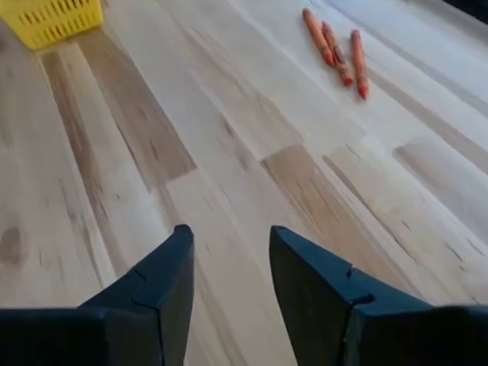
- Cropping away the half of the image without the yellow tray at (44, 20), which half would be kept, left or right?
- left
- To blur out the yellow tray at (44, 20) for privacy, which half of the image can stay sharp, left or right?
- right
